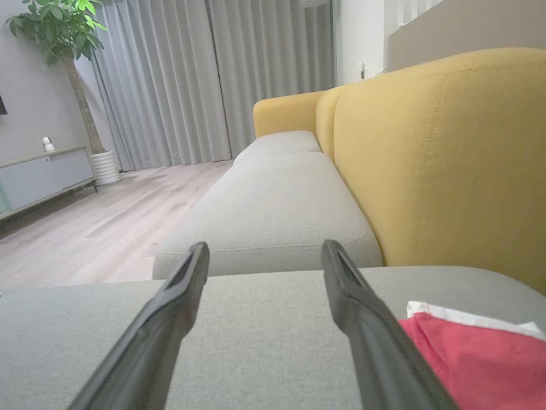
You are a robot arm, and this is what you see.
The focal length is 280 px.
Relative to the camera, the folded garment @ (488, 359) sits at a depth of twenty-two centimetres.
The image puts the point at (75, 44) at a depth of two hundred eighty-six centimetres.
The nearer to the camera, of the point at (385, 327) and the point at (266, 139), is the point at (385, 327).
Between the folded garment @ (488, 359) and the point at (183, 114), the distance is four hundred four centimetres.
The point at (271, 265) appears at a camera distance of sixty-three centimetres.
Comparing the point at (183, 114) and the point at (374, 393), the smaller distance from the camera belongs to the point at (374, 393).
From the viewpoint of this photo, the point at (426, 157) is fifty centimetres away.
